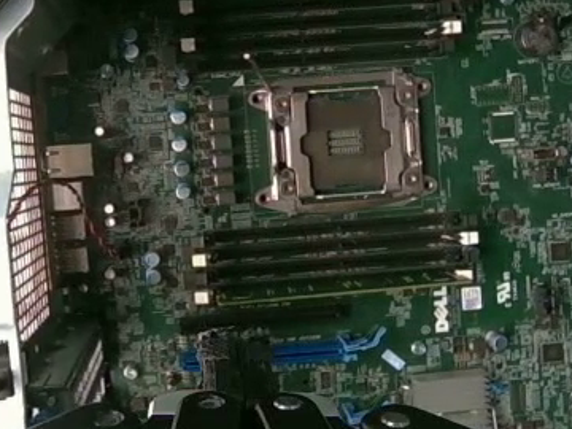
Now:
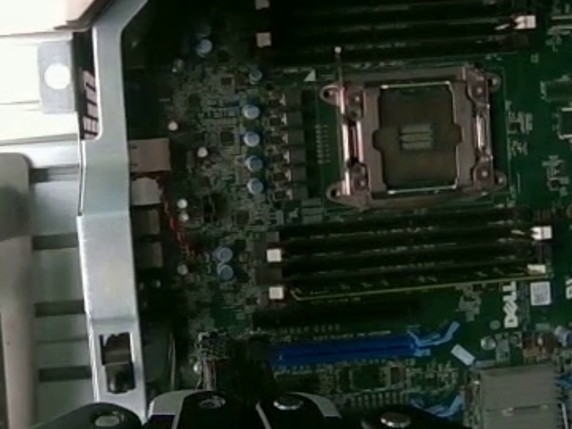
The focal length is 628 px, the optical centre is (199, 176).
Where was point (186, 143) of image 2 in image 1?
[115, 148]
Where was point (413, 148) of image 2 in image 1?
[342, 153]
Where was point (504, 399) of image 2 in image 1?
[434, 404]
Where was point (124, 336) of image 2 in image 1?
[4, 343]
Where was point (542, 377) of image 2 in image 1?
[473, 382]
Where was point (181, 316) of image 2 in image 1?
[111, 321]
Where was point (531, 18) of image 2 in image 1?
[457, 23]
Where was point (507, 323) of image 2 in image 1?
[438, 328]
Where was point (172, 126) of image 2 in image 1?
[98, 131]
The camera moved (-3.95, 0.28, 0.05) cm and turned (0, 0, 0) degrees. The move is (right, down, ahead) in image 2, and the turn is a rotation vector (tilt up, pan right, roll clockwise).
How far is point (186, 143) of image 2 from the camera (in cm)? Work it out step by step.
Match in image 1: (115, 148)
Lens distortion: small
Without the rotation = (115, 148) rotated by (0, 0, 0) degrees = (115, 148)
Shift in x = 115 - 186 = -71 px
Pixels from centre = 115 - 199 = -84 px
Depth = (focal length * move right - pixels from centre * move ahead) / shift = (628 * (-3.95) - (-84) * 0.05) / (-71) = (-2480.6 - (-4.2)) / (-71) = -2476.4 / (-71) = 34.9 cm
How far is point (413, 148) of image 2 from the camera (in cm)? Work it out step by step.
Match in image 1: (342, 153)
Lens distortion: small
Without the rotation = (342, 153) rotated by (0, 0, 0) degrees = (342, 153)
Shift in x = 342 - 413 = -71 px
Pixels from centre = 342 - 199 = 143 px
Depth = (focal length * move right - pixels from centre * move ahead) / shift = (628 * (-3.95) - 143 * 0.05) / (-71) = (-2480.6 - 7.15) / (-71) = -2487.75 / (-71) = 35.0 cm
